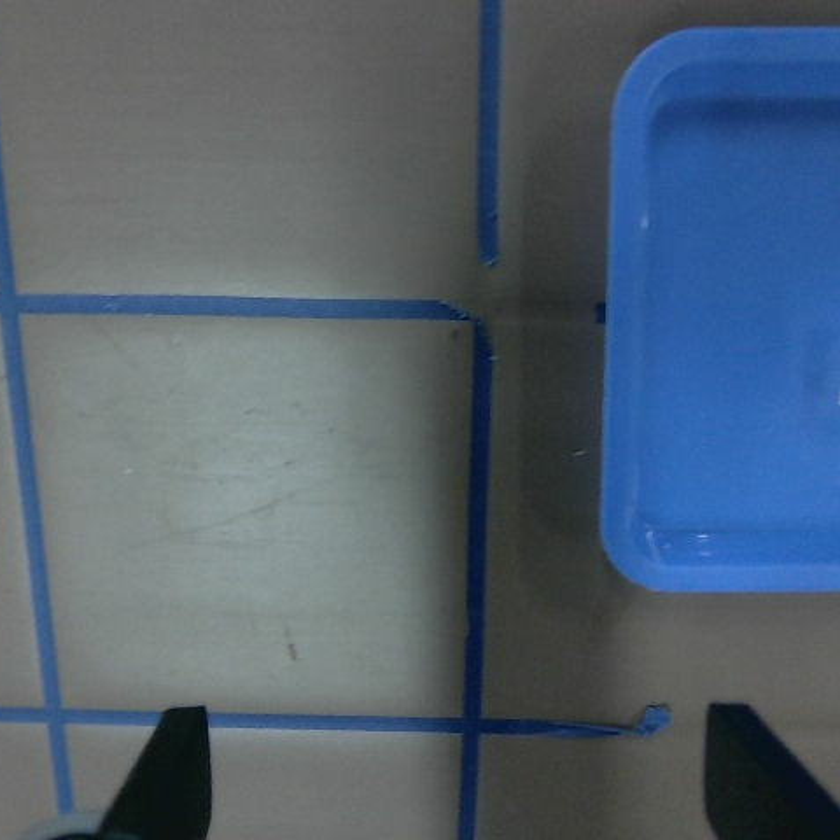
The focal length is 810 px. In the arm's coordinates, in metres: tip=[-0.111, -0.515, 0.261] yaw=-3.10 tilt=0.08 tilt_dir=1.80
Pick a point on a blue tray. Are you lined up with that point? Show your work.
Blue tray: at (784, 156)
Where the gripper would land: (418, 437)
Error right in the image ≈ 0.178 m
Error up in the image ≈ 0.137 m
Image right, in the arm's axes = (cos(yaw), sin(yaw)) = (cos(-3.10), sin(-3.10)) = (-0.999, -0.042)
Image up, in the arm's axes = (-sin(yaw), cos(yaw)) = (0.042, -0.999)
Move = error right × image right + error up × image up = 0.178 × (-0.999, -0.042) + 0.137 × (0.042, -0.999) = (-0.172, -0.144) m
New position = tip + move = (-0.111, -0.515) + (-0.172, -0.144) = (-0.283, -0.659) m
Distance to move = √((-0.172)² + (-0.144)²) = 0.224 m
Lined up (within 0.02 m)? 0.224 ≥ 0.02, so no
